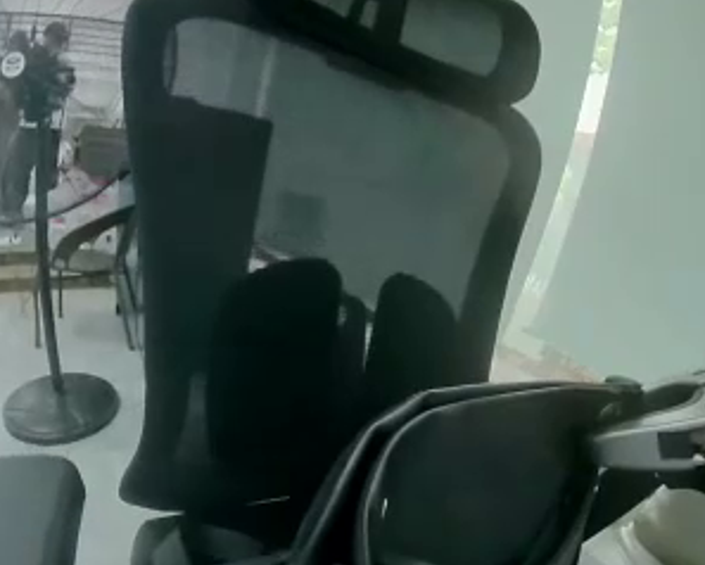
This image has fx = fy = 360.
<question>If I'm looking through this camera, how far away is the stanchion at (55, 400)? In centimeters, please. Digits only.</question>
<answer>101.5</answer>
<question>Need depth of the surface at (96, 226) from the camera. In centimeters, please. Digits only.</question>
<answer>134.2</answer>
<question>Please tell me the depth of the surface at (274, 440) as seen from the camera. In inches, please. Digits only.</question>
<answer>14.1</answer>
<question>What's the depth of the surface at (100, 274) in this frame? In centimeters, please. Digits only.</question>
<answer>150.3</answer>
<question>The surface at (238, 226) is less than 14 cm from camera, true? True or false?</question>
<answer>false</answer>
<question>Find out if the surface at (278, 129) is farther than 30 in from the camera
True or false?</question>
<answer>false</answer>
